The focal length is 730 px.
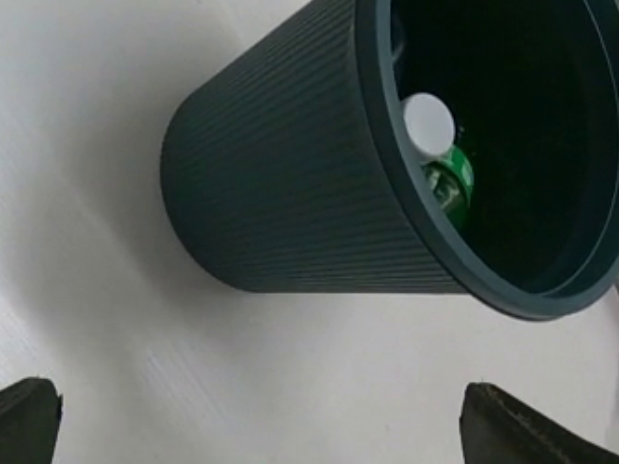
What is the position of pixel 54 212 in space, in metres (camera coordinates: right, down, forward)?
(-0.161, -0.012, 0.460)

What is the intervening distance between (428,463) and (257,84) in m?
0.39

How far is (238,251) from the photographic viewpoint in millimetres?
467

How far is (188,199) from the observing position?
482mm

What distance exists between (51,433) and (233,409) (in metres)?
0.38

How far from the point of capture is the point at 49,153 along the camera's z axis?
0.47m

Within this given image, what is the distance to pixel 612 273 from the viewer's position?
0.40 meters

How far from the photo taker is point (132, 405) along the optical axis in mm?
470

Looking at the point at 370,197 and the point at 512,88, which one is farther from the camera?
the point at 512,88

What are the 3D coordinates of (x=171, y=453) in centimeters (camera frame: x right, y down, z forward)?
(-9.4, 15.2, 48.2)

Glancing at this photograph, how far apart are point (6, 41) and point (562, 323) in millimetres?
615

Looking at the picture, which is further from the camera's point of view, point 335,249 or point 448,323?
point 448,323

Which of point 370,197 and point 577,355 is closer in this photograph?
point 370,197

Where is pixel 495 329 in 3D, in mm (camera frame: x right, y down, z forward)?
(184, 97, 723)

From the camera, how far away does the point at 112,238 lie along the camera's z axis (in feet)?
1.58

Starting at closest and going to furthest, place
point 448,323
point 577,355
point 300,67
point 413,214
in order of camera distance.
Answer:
point 413,214
point 300,67
point 448,323
point 577,355

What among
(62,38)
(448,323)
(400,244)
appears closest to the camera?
(400,244)

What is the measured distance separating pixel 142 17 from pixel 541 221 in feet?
1.00

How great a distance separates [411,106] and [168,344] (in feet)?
0.81

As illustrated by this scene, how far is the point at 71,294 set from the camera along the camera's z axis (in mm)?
458

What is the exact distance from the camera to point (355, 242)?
36.8 cm

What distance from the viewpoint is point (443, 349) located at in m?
0.67

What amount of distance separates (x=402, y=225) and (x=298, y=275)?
0.13m
